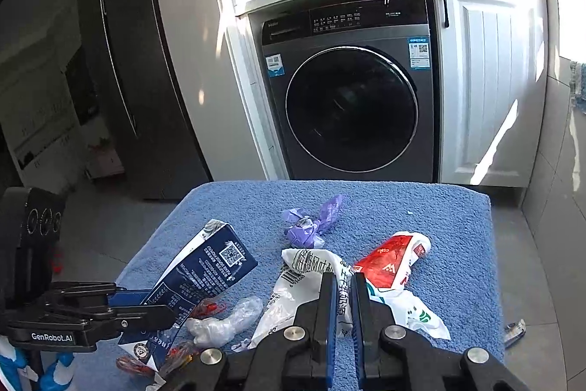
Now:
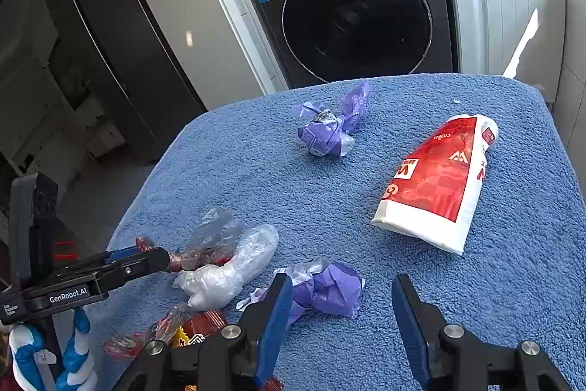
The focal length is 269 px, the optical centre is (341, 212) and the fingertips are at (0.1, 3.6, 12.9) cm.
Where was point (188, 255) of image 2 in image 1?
[197, 307]
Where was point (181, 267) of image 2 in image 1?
[189, 315]
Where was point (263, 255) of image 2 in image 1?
[251, 317]
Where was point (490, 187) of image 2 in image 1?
[416, 287]
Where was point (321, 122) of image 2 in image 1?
[301, 227]
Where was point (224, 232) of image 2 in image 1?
[223, 294]
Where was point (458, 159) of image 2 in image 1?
[389, 270]
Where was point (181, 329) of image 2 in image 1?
[190, 357]
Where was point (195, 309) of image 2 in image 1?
[199, 346]
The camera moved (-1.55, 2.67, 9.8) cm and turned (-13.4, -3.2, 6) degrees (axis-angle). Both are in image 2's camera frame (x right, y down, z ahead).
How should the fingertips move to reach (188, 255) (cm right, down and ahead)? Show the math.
Match in image 1: (197, 307)
Lens distortion: too large to triangulate
Depth by eye ~ 20.3 cm
Right of the camera ~ -13.2 cm
Down from the camera ~ 3.7 cm
Offset = (right, down, depth) - fingertips = (-13.2, 3.7, 20.3) - (0.1, 3.6, 12.9) = (-13.3, 0.1, 7.4) cm
Between the fingers? no
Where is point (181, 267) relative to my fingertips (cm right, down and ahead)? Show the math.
Match in image 1: (189, 315)
Lens distortion: too large to triangulate
Depth by eye ~ 20.0 cm
Right of the camera ~ -13.9 cm
Down from the camera ~ 4.8 cm
Offset = (right, down, depth) - fingertips = (-13.9, 4.8, 20.0) - (0.1, 3.6, 12.9) = (-14.0, 1.2, 7.1) cm
Between the fingers? no
